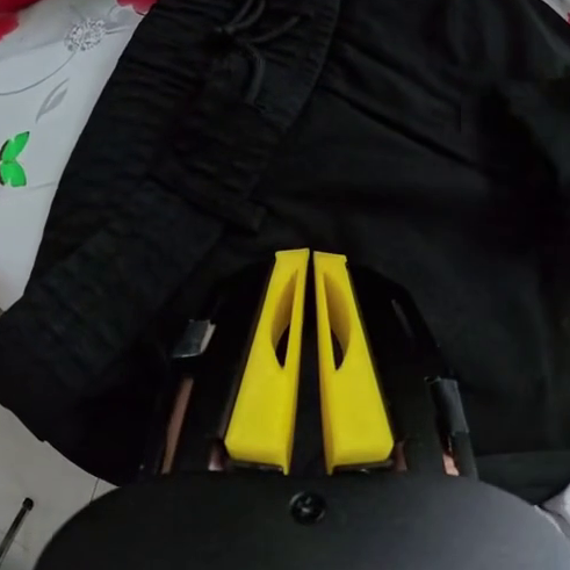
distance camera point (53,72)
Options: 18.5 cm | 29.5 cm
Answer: 18.5 cm
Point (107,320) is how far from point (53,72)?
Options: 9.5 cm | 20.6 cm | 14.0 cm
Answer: 20.6 cm
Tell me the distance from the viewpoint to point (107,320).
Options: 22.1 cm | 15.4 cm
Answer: 15.4 cm
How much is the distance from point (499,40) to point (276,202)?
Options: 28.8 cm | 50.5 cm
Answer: 28.8 cm
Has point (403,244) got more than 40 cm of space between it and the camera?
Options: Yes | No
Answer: No
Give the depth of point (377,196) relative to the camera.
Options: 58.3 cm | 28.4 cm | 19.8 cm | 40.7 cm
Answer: 19.8 cm
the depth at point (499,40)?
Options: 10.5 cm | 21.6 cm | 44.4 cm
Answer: 21.6 cm
